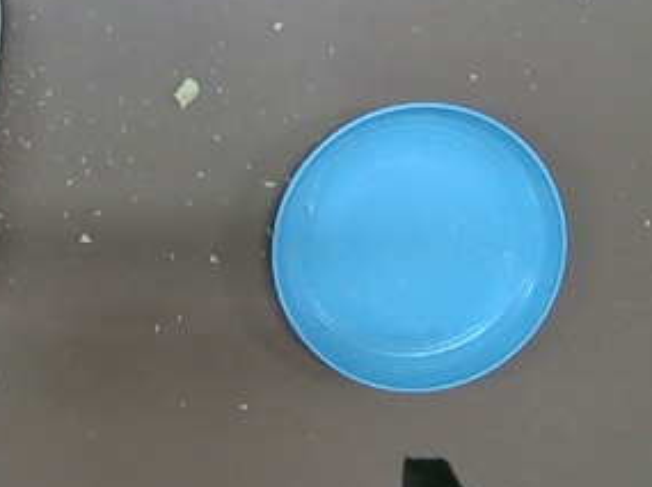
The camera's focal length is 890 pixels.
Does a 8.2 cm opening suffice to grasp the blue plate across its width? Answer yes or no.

no

